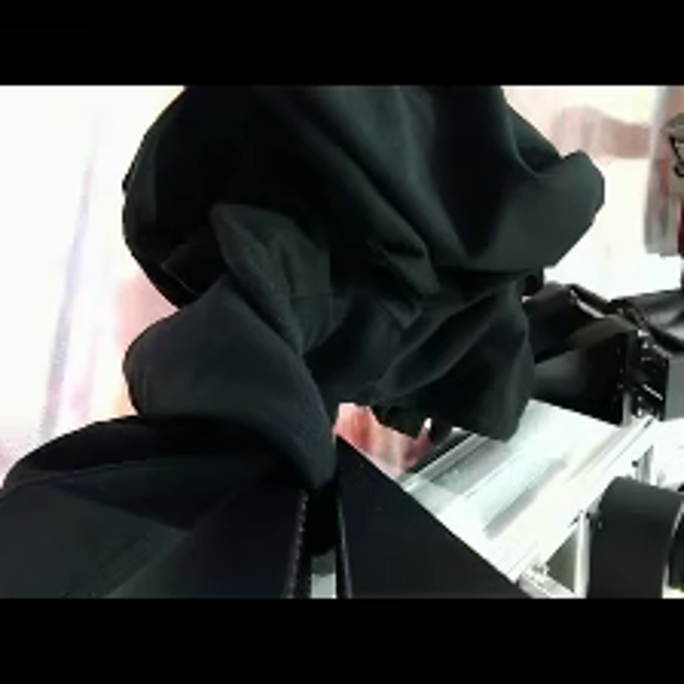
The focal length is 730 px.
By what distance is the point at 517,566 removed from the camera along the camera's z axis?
61.0cm

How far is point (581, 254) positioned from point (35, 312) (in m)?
0.50

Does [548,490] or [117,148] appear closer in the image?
[117,148]

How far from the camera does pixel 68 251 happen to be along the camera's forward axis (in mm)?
284

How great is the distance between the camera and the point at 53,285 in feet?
0.93

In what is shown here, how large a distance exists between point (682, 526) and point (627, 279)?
24.2 cm

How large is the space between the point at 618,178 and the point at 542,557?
34.6 cm

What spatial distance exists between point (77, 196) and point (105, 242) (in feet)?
0.07

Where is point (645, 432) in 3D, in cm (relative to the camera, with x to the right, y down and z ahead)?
(37.4, 9.0, 83.9)

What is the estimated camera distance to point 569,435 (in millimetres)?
682

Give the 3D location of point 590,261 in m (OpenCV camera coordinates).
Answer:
(0.243, -0.083, 0.654)

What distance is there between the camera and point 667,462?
0.95 m

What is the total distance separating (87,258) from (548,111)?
386 mm

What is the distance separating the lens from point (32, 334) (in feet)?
0.92

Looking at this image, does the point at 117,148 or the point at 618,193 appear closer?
the point at 117,148

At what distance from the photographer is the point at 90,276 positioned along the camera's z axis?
0.959 ft

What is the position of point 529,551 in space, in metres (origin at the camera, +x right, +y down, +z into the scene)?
(0.181, 0.169, 0.628)

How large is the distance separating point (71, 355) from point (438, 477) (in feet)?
1.04

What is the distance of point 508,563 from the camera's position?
0.62m

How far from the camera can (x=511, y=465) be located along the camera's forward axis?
1.939 ft
